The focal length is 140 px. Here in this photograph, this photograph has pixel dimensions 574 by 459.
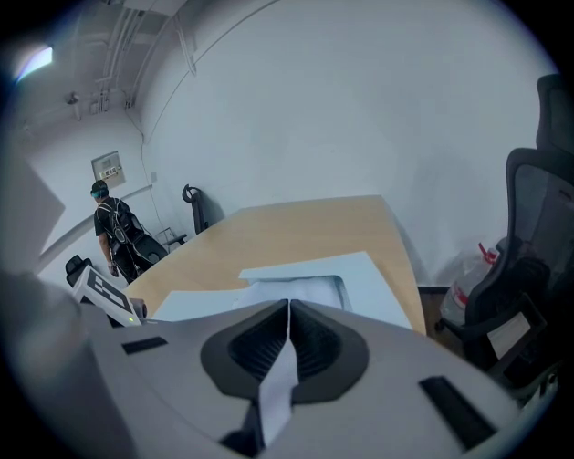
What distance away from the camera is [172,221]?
1.99 metres

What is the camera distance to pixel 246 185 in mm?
1018

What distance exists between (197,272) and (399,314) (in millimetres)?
551

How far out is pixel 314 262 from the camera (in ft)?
0.82

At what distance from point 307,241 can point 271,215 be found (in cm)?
37.8

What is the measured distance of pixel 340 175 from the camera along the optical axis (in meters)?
0.70

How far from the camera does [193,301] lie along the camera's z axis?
304 mm

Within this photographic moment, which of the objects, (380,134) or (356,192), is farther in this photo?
(356,192)

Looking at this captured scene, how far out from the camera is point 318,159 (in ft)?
2.32

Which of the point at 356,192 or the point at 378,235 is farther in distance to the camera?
the point at 356,192

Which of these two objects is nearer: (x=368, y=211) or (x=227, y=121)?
(x=368, y=211)

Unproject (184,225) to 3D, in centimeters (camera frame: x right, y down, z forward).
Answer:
(-151.5, -5.6, 178.9)

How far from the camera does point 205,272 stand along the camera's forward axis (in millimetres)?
422

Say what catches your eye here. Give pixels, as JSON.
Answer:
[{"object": "person", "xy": [109, 235]}]

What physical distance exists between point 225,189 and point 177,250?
0.66 meters

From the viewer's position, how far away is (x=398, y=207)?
2.031ft

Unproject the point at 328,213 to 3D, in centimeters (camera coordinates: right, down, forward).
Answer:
(18.1, -6.9, 59.0)

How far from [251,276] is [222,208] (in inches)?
47.55
